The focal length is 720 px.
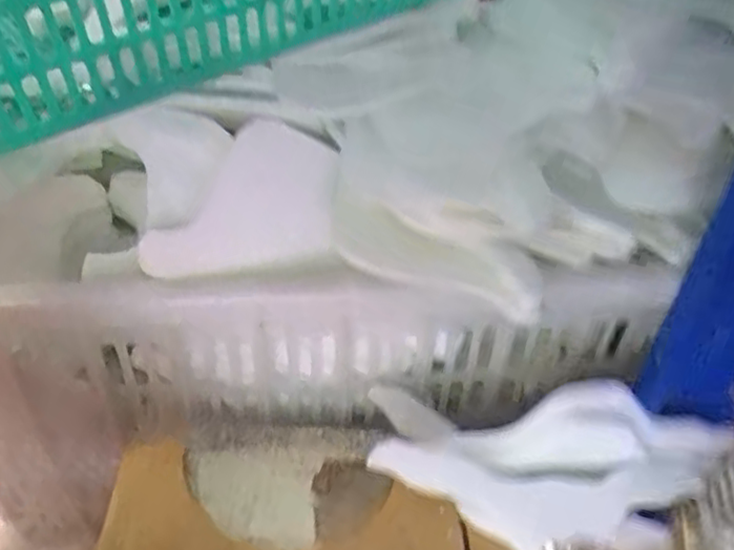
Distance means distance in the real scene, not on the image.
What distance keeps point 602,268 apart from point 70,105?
0.36 metres

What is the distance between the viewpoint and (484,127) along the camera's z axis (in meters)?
0.53

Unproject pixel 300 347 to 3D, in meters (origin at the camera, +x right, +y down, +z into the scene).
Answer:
(-0.051, 0.056, 0.552)

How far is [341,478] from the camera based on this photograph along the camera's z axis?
527mm

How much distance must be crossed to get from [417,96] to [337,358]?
22.6cm

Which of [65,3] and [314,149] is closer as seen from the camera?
[65,3]

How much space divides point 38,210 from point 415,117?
312mm

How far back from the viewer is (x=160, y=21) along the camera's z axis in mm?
409

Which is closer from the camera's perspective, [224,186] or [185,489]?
[185,489]

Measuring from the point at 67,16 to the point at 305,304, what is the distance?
9.20 inches

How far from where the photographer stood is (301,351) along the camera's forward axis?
1.822ft

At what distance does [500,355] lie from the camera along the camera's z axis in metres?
0.62

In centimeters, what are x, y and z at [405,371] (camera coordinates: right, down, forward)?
(3.2, 7.8, 58.1)

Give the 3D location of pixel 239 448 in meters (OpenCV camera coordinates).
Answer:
(-0.097, 0.132, 0.544)

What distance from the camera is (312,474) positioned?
527mm

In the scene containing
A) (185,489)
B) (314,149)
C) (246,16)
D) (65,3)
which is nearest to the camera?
(65,3)

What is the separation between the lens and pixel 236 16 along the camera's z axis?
437 millimetres

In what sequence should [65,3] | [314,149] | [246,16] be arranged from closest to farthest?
[65,3] → [246,16] → [314,149]

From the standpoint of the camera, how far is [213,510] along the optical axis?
48.9cm

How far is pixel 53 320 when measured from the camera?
511mm

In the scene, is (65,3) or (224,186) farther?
(224,186)

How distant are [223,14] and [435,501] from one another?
1.151 ft

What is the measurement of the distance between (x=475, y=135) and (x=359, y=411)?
251 mm
